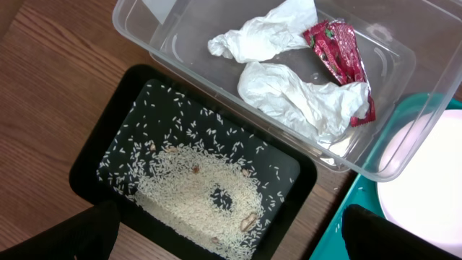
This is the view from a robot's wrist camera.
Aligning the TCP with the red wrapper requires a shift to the right.
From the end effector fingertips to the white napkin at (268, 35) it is 0.250 meters.
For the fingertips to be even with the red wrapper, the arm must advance 0.231 meters.
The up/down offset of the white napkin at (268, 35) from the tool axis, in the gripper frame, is 0.050 meters up.
